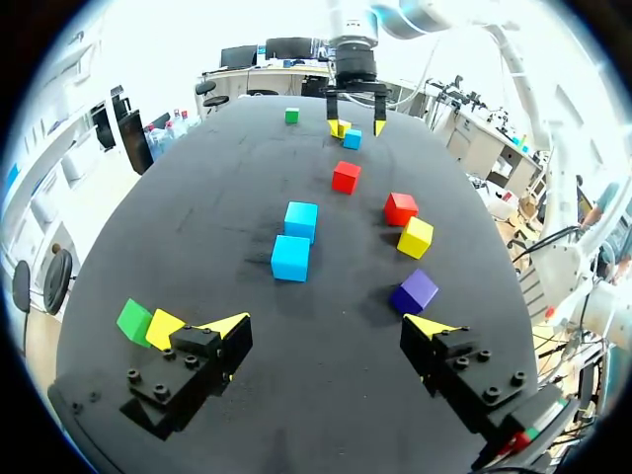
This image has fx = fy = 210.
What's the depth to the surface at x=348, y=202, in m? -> 0.270 meters
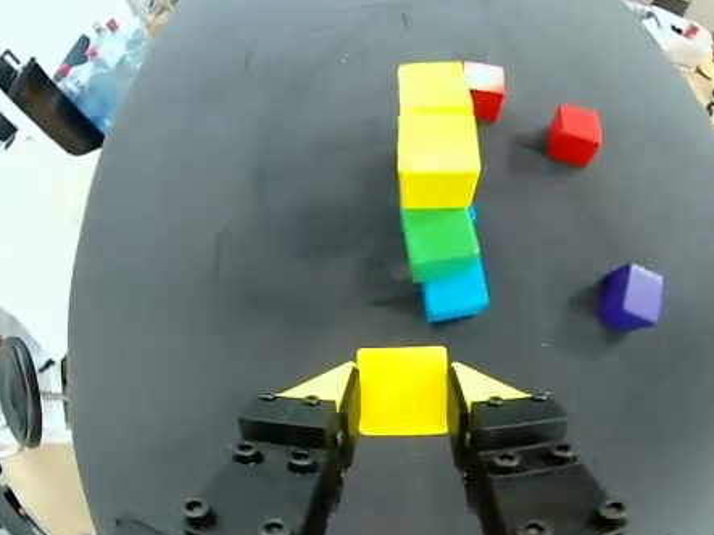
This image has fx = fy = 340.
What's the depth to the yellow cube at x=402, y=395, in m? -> 0.108 meters
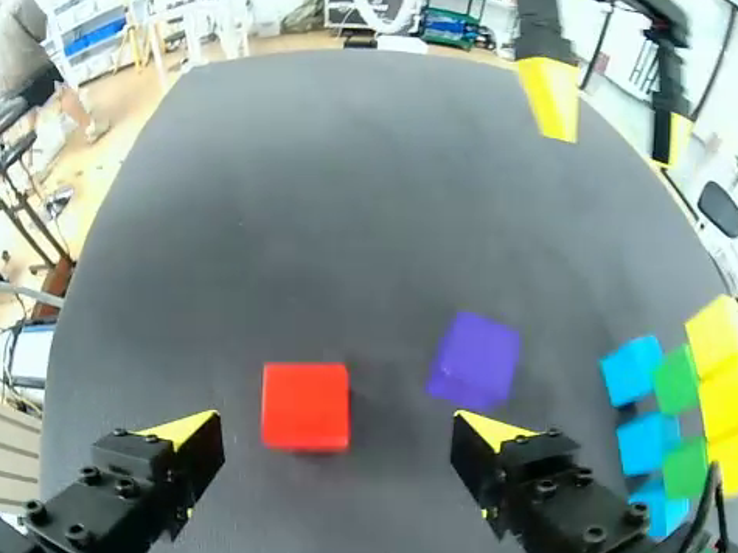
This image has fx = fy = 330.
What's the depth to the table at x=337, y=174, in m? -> 0.221 meters
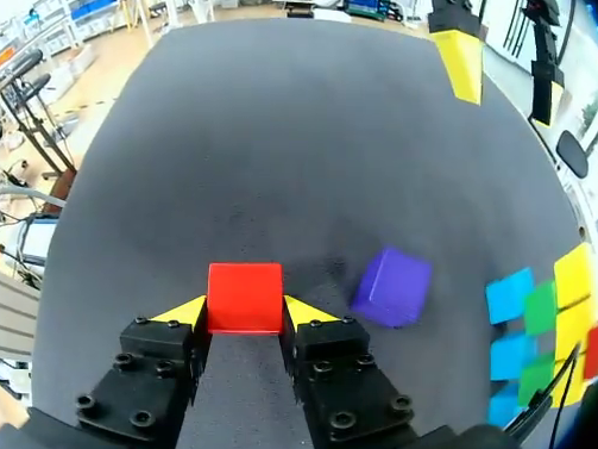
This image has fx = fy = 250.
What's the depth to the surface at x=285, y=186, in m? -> 0.168 meters
